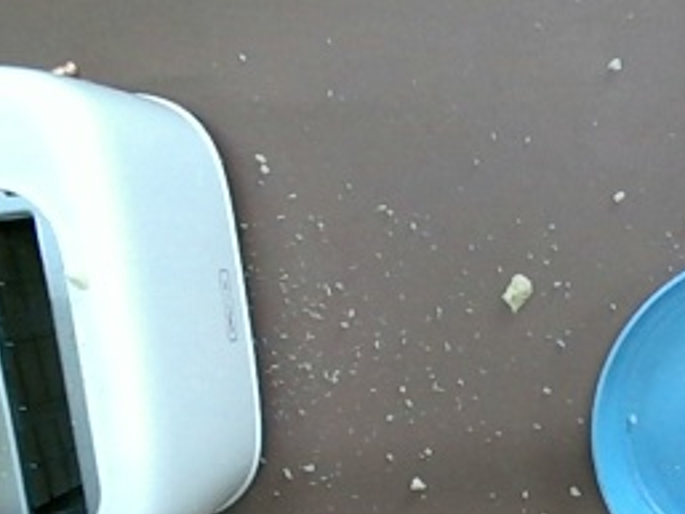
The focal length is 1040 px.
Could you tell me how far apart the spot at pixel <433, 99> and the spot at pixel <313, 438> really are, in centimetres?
19.8

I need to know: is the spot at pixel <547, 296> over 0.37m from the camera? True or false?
true

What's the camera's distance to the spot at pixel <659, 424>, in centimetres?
53.7

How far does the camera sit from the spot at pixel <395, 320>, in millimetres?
573

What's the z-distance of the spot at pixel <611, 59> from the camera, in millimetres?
546

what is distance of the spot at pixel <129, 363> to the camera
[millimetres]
439

